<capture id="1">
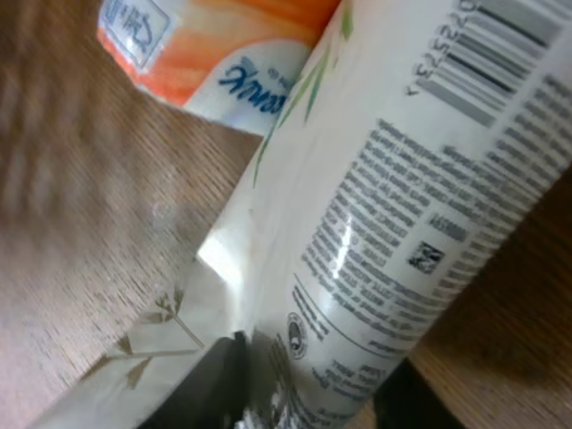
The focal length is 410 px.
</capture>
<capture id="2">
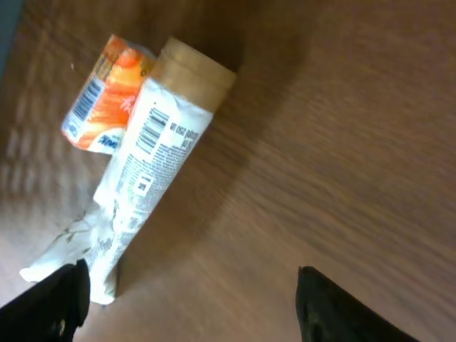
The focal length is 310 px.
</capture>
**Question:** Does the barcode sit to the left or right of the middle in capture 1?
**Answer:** right

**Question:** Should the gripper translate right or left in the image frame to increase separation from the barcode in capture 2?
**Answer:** right

